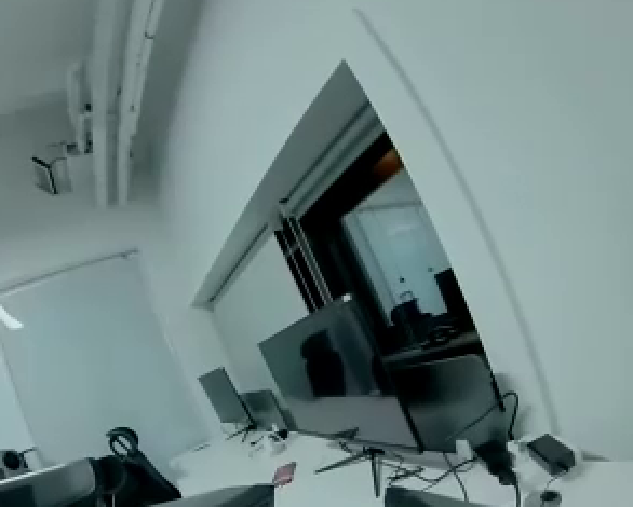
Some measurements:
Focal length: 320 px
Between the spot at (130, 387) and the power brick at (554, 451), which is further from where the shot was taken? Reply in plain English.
The spot at (130, 387) is the farther one.
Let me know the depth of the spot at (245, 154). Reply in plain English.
The depth is 1.31 m.
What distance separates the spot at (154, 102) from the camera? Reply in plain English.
The camera is 2.24 m from the spot at (154, 102).
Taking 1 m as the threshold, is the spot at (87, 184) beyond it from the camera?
Yes
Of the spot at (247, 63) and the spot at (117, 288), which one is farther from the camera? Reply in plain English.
The spot at (117, 288) sits farther back.
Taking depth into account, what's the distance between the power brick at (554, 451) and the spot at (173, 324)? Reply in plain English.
Close to 2.48 m.
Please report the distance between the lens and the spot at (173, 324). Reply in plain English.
Around 2.36 m.
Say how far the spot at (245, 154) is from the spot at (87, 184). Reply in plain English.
Somewhere around 1.92 m.
